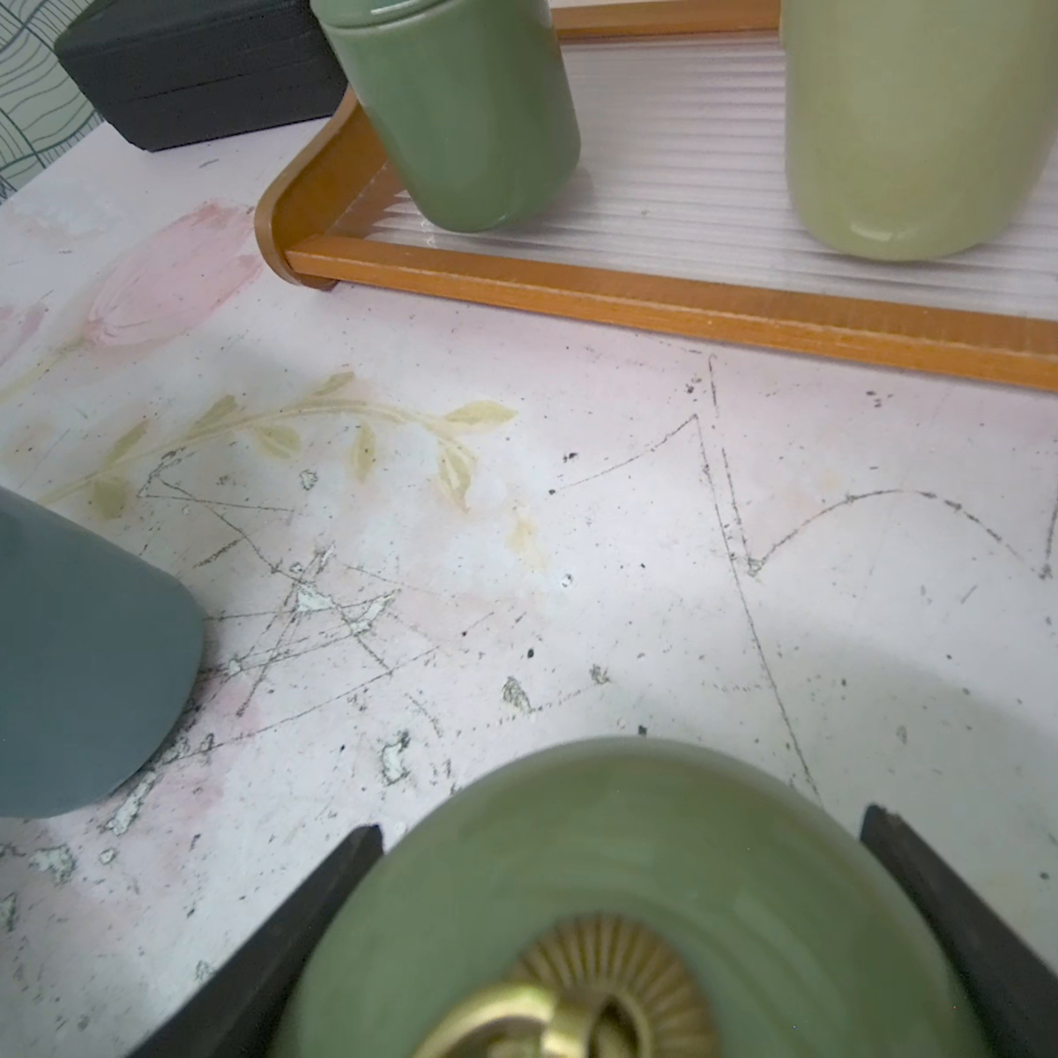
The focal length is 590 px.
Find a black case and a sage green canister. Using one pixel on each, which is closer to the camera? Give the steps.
Black case: at (189, 71), depth: about 35.0 cm
Sage green canister: at (454, 68), depth: about 18.8 cm
Compare the depths: 18.8 < 35.0
Closer: sage green canister
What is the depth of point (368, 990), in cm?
6.0
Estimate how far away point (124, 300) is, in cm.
32.1
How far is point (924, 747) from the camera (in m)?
0.138
